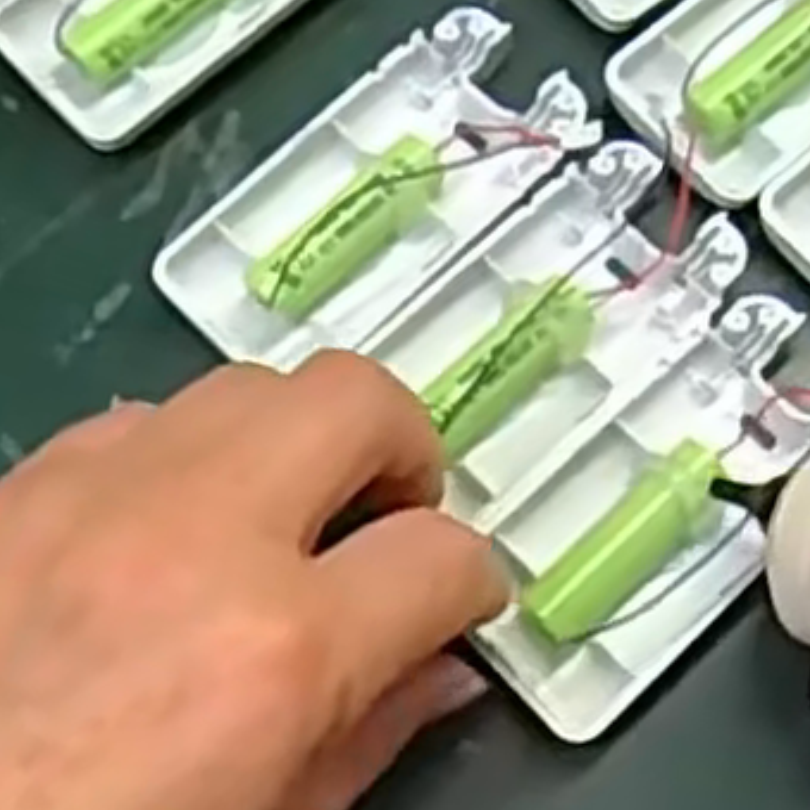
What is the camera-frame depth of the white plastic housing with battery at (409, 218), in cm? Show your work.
Opposite edges: (227, 356), (561, 70)
True size across the line of sight: about 9.6 cm
Size in the image = sqrt((561 - 227)^2 + (356 - 70)^2) = 440 px
Focal length: about 1720 px
Depth = focal length * true size / size in the image = 1720 * 9.6 / 440 = 37.5 cm
